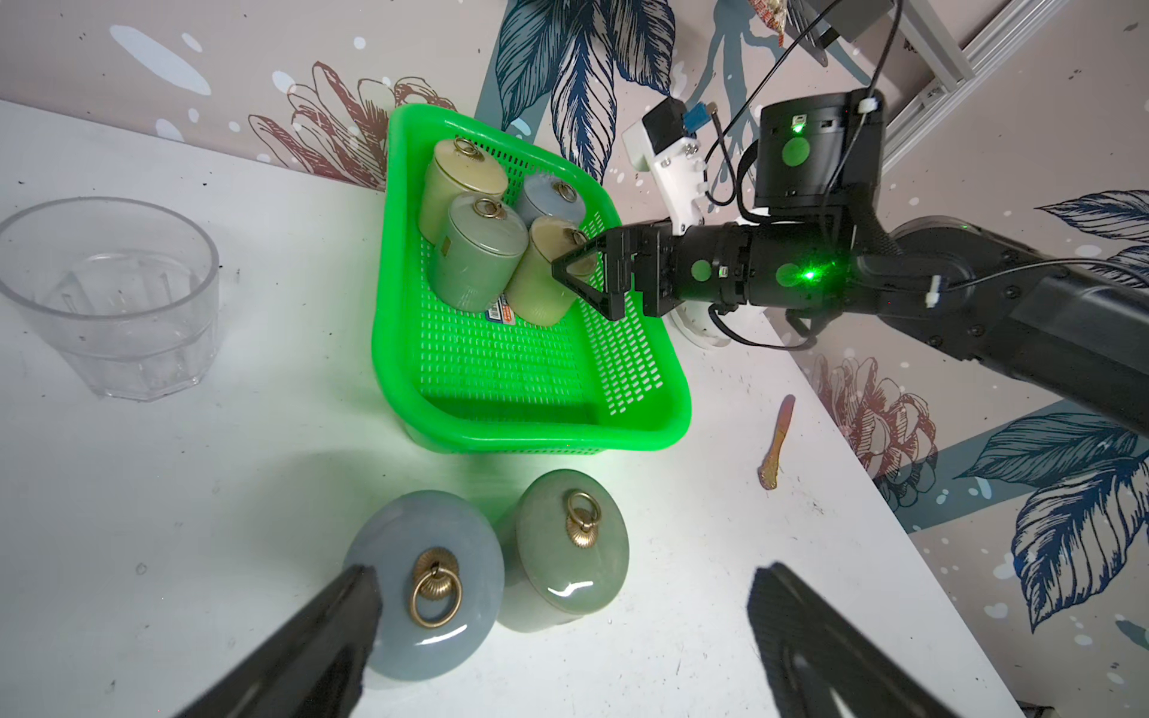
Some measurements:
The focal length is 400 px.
**The blue-grey glazed cylindrical canister at pixel (428, 544) is the goal; which way does the grey canister at pixel (476, 258) move relative to the camera: farther or closer?**
closer

**Quick one: the grey canister at pixel (476, 258) wider than 0.16 m?**
No

**Toward the grey canister at pixel (476, 258), does the bright green perforated plastic basket at pixel (576, 387) need to move up or down in the image?**
up

**Using the wrist camera's axes, express the position of the bright green perforated plastic basket at pixel (576, 387) relative to the green canister at pixel (564, 542) as left/right, up/down and forward/back distances. Report lengths in m.**
0.012 to the right, 0.068 up and 0.202 forward

**in the photo, does the blue-grey glazed cylindrical canister at pixel (428, 544) have to go down or up to get to the grey canister at pixel (476, 258)?**
up

